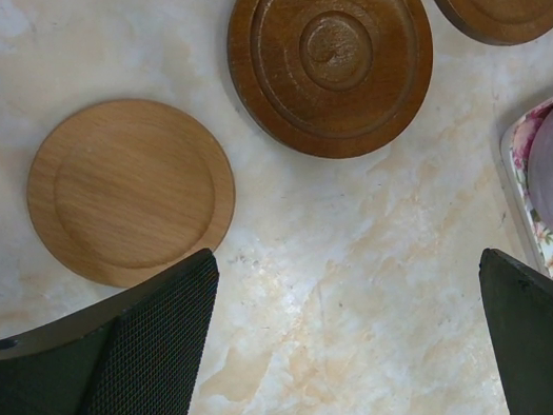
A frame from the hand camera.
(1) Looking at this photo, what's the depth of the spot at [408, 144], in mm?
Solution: Roughly 257 mm from the viewpoint.
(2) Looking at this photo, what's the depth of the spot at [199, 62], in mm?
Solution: Roughly 229 mm from the viewpoint.
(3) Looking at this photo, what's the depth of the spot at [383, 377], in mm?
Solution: Roughly 279 mm from the viewpoint.
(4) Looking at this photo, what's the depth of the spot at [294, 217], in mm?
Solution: Roughly 251 mm from the viewpoint.
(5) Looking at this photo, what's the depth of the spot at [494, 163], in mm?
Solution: Roughly 271 mm from the viewpoint.
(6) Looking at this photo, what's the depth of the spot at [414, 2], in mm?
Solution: Roughly 234 mm from the viewpoint.
